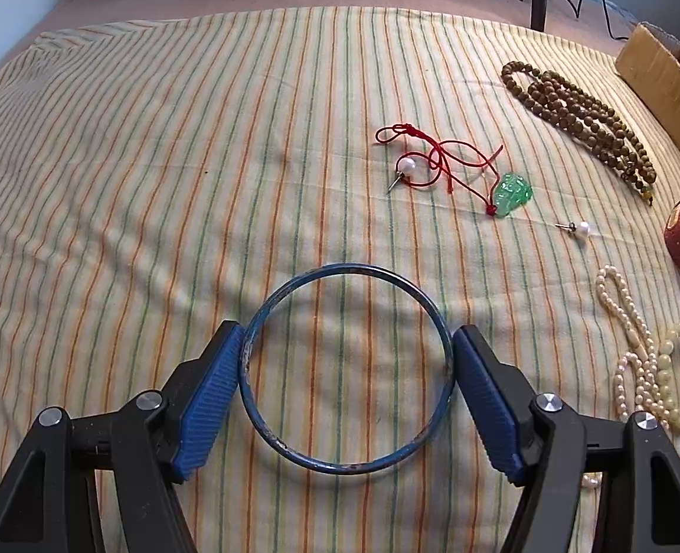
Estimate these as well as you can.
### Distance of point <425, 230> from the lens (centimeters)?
Maybe 14.5 cm.

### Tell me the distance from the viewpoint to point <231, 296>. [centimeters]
12.8 cm, roughly.

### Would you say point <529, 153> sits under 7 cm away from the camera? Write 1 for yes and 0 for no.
0

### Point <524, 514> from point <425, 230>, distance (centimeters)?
Close to 11.4 cm.

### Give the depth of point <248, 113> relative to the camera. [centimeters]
Point <248, 113> sits about 16.6 cm away.

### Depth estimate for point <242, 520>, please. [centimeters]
9.7 cm or so.

